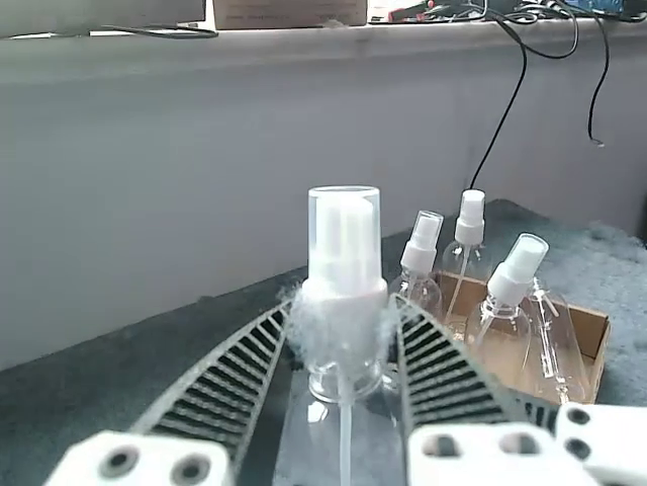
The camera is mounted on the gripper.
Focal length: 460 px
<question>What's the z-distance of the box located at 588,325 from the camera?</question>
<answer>Around 385 millimeters</answer>
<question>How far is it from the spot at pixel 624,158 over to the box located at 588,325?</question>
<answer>Around 806 millimeters</answer>
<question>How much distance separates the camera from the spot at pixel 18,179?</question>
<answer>Around 380 millimeters</answer>
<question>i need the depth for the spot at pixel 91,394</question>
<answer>Around 387 millimeters</answer>
